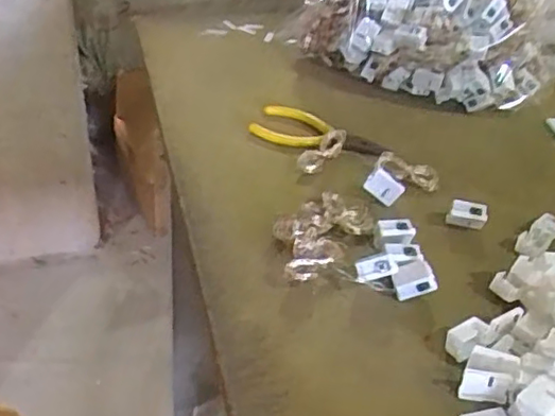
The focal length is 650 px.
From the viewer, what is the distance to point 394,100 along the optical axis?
0.621 m

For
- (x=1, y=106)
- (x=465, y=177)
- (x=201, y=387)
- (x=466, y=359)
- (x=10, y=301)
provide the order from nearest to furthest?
(x=466, y=359)
(x=465, y=177)
(x=201, y=387)
(x=1, y=106)
(x=10, y=301)

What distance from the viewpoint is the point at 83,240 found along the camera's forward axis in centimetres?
137.3

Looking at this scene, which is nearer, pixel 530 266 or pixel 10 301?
pixel 530 266

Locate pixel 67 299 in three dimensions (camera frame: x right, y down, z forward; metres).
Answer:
(-0.435, 0.190, 1.342)

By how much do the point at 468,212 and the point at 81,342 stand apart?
998mm

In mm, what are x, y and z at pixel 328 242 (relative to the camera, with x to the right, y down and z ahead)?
(34, 23, 441)

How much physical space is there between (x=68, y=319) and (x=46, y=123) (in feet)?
1.360

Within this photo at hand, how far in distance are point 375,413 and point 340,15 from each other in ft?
1.271

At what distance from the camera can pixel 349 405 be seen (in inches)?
14.46

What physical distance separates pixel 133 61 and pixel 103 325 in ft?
1.772

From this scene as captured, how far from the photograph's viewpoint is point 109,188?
1.494 metres

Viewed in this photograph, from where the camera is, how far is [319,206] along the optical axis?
0.479 metres

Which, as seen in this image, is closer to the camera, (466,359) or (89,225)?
(466,359)

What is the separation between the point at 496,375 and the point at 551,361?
0.031 m

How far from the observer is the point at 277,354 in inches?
15.27

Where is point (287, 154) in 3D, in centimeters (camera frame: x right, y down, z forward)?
(0.8, -4.4, 54.1)

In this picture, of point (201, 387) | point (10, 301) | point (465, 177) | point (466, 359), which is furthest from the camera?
point (10, 301)

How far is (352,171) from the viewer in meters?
0.525

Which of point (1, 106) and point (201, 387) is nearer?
point (201, 387)

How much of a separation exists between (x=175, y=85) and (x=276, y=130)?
119 millimetres

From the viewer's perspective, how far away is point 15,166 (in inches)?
46.81

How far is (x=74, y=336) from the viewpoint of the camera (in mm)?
1295
